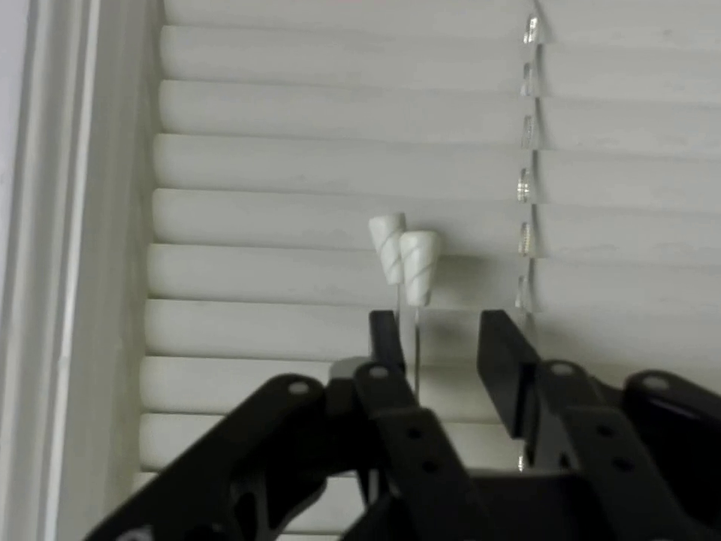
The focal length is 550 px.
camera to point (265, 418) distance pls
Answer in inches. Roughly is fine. 4 in
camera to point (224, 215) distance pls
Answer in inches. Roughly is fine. 7 in
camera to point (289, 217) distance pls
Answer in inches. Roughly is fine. 7 in
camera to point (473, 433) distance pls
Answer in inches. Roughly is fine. 7 in
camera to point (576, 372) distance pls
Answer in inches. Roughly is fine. 5 in
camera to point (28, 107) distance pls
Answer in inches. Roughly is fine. 6 in
